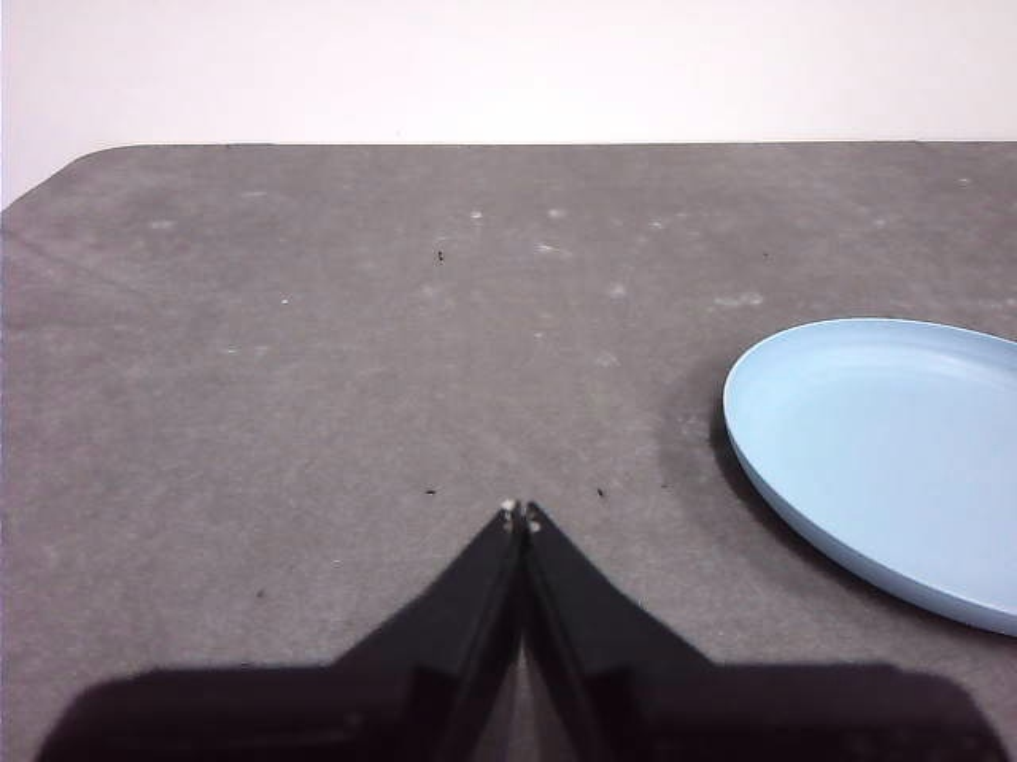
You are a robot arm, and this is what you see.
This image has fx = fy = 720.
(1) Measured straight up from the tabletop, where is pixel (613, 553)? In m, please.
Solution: 0.000
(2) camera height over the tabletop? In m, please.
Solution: 0.211
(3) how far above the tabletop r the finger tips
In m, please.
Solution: 0.115
